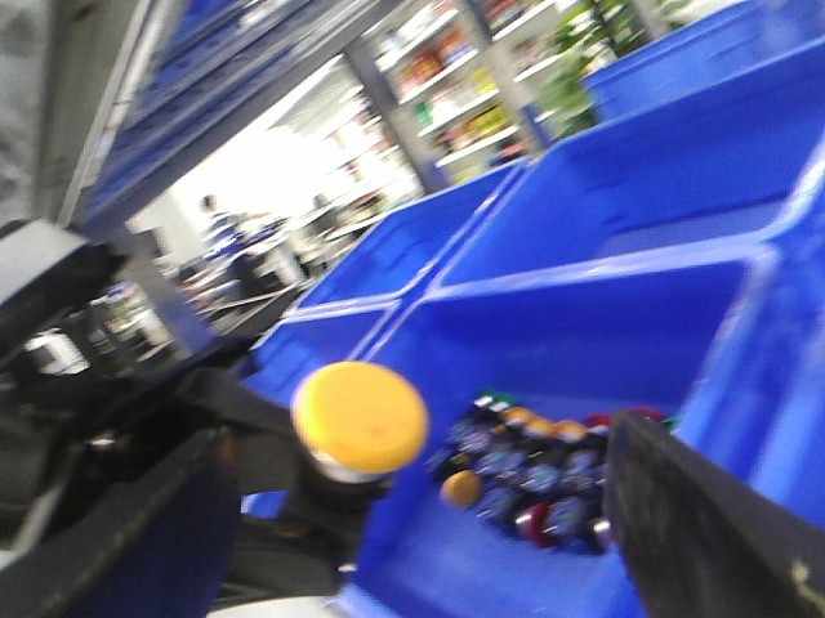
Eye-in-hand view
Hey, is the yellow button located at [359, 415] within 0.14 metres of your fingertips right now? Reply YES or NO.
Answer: YES
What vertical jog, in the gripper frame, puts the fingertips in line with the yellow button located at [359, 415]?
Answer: 0.022 metres down
